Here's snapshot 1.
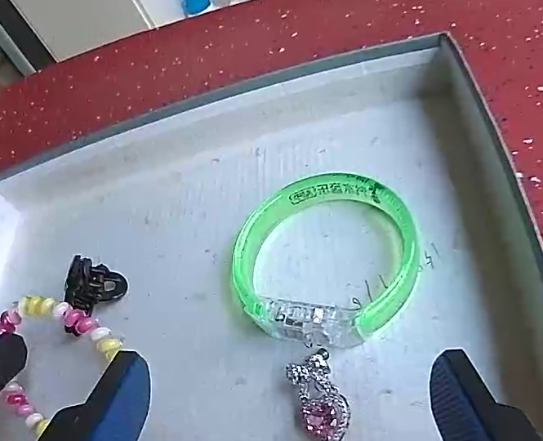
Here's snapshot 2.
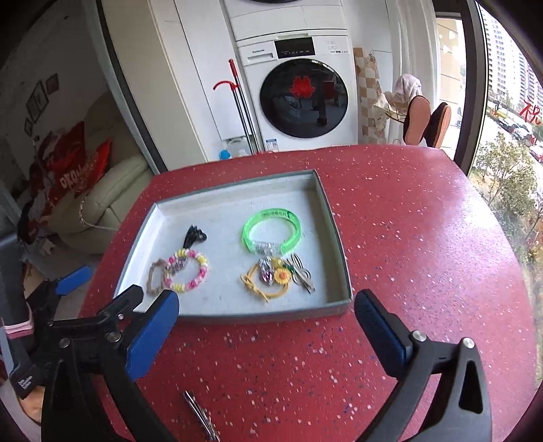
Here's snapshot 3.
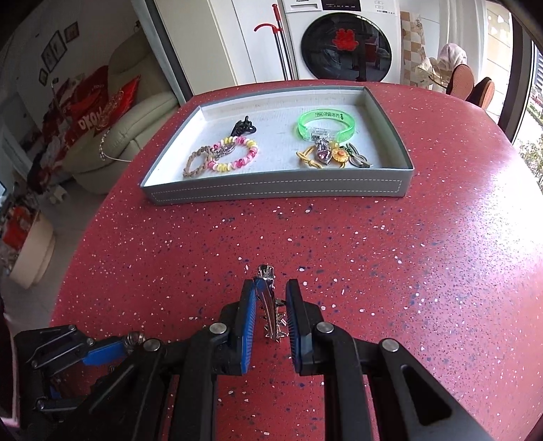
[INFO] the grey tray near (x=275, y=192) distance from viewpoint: 21cm.
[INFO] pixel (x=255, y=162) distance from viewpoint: 25cm.
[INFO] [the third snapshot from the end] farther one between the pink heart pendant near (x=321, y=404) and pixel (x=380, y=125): Pixel (x=380, y=125).
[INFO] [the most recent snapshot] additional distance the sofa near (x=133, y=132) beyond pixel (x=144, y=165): 46cm.
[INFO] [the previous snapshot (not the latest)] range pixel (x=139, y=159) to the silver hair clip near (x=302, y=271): 120cm.
